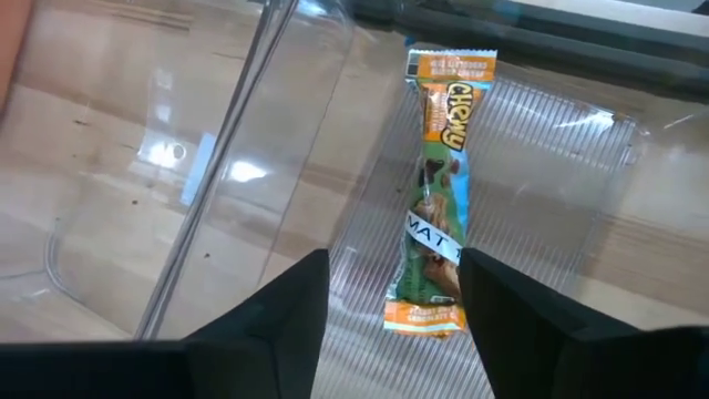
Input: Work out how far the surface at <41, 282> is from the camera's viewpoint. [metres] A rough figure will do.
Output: 0.24 metres
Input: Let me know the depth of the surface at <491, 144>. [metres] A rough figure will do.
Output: 0.19 metres
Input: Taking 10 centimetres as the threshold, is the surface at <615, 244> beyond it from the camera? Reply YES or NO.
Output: YES
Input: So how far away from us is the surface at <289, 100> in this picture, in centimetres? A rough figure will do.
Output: 22 centimetres
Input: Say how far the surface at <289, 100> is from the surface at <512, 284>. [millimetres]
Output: 174 millimetres
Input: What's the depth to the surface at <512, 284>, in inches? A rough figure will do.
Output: 3 inches
